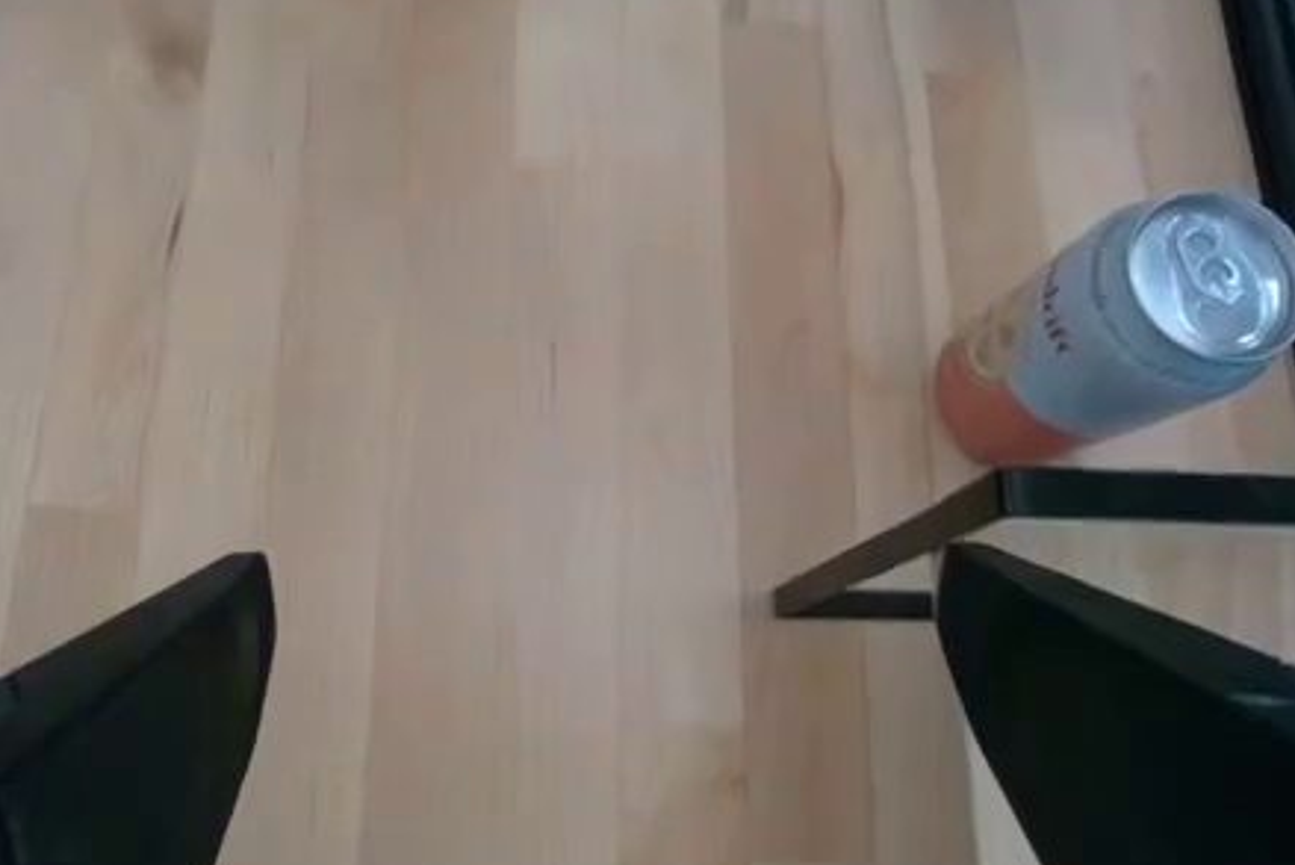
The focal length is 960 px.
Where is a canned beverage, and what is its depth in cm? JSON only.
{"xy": [1148, 326], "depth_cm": 27.9}
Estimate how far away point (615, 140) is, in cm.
42.8
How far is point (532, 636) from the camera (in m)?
0.367
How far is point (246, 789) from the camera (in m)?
0.350
